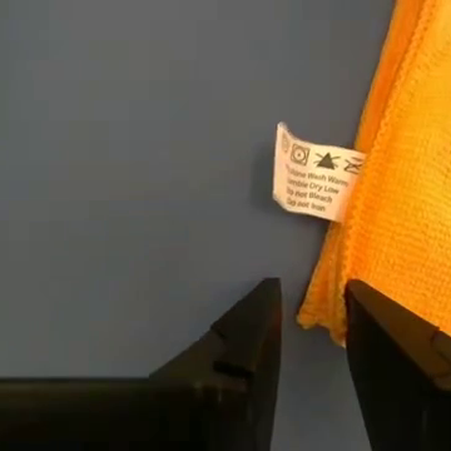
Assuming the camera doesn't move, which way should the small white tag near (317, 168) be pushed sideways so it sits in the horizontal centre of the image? left
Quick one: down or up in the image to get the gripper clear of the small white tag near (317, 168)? down
